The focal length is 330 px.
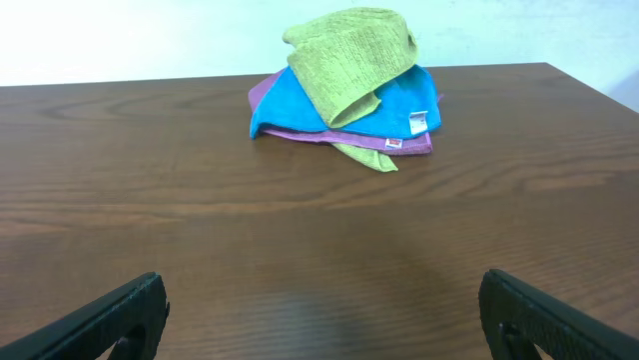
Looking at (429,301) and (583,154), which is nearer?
(429,301)

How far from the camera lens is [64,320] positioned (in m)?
0.07

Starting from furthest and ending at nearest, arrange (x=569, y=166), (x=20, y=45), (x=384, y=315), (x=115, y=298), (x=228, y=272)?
1. (x=20, y=45)
2. (x=569, y=166)
3. (x=228, y=272)
4. (x=384, y=315)
5. (x=115, y=298)

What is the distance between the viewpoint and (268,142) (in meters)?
0.42

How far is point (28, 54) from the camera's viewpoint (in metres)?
0.53

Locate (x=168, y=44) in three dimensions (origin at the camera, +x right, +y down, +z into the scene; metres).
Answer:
(-0.255, -0.231, 0.554)

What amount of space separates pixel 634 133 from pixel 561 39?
11.10 inches

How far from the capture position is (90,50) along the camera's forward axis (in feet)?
1.78

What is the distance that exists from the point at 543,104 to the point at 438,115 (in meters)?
0.22

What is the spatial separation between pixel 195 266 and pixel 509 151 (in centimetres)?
38.3

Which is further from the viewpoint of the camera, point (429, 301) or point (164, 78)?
point (164, 78)

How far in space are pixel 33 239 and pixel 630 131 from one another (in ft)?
2.35

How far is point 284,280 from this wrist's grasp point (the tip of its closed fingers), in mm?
179

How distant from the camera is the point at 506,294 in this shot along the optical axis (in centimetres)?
8.2

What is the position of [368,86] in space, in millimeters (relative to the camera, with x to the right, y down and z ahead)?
(59, -103, 363)

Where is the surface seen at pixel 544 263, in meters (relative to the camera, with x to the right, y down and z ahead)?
(0.197, 0.073, 0.277)

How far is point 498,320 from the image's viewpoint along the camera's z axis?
86mm

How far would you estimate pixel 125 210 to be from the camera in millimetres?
323

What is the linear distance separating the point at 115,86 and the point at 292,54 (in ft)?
1.16

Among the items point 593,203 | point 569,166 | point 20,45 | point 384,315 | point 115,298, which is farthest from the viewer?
point 20,45

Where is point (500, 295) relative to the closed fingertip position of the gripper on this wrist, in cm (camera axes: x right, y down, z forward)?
(4.9, -0.4, -1.0)

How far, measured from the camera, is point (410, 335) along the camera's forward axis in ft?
0.76

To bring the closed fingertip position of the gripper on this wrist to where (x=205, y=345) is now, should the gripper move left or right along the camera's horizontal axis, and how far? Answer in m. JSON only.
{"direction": "left", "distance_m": 0.078}

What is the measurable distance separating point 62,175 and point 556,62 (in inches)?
33.73

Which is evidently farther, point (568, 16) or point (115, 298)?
point (568, 16)

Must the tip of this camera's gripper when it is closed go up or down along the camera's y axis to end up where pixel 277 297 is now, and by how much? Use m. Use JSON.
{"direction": "down", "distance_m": 0.058}

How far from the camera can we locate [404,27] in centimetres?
39.7
